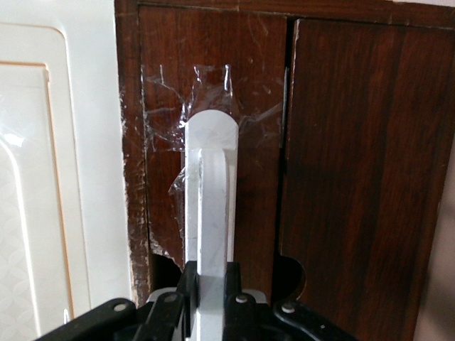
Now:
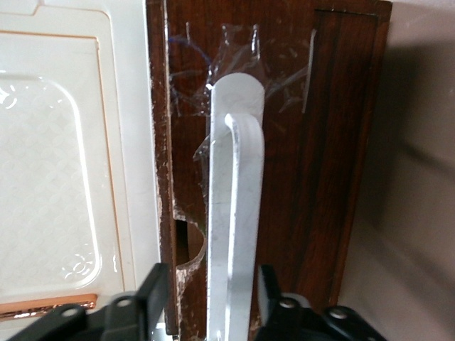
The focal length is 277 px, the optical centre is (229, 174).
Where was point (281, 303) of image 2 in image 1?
on the gripper
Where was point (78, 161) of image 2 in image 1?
[19, 236]
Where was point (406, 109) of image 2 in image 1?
out of view
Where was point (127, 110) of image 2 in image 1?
[90, 166]
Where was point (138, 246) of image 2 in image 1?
out of view
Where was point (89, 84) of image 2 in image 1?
[35, 129]
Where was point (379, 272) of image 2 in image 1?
out of view
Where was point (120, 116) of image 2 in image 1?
[80, 174]
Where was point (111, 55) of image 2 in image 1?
[68, 90]
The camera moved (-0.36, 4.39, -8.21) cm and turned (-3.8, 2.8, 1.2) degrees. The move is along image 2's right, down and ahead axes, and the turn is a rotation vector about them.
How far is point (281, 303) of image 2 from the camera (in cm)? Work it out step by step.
Match in image 1: it moves with the camera, so can't triangulate
Depth by eye ≈ 11.2 cm
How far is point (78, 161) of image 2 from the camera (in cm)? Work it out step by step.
Match in image 1: (19, 236)
Lens distortion: small
With the camera's turn undone = (19, 236) rotated by (3.8, -2.8, -1.2) degrees = (1, 224)
Disparity in x = 1 − 78 = -77 px
Pixels from centre = 1 − 229 = -228 px
Depth = (focal length × move right − pixels from centre × move ahead) / disparity = (277 × (-0.36) − (-228) × (-8.21)) / (-77) = (-99.72 − 1871.88) / (-77) = -1971.6 / (-77) = 25.6 cm
